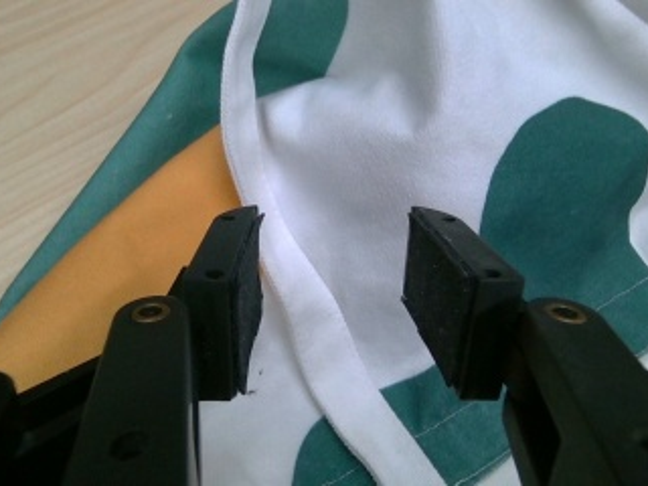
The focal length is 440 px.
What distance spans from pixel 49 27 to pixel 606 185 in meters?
0.288

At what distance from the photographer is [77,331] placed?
140 millimetres

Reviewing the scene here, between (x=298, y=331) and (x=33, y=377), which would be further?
(x=298, y=331)

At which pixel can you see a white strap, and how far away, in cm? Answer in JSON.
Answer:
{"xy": [322, 335], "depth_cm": 17.3}

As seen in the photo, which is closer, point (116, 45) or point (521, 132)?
point (521, 132)

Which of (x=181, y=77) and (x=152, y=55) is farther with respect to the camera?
(x=152, y=55)

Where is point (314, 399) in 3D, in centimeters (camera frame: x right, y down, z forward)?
(-0.4, 6.1, 17.0)

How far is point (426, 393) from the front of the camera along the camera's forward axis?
0.179 metres

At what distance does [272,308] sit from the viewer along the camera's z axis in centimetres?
17.2

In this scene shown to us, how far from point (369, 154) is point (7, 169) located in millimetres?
173

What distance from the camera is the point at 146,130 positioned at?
179 millimetres

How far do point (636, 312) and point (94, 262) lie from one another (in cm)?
23.2

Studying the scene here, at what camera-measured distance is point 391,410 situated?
0.172m

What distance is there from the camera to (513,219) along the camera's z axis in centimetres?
17.2

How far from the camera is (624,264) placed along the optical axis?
0.212 meters

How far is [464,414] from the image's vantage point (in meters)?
0.178

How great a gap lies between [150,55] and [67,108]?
54 millimetres

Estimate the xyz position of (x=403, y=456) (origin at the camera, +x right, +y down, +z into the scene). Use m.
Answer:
(0.029, 0.079, 0.163)
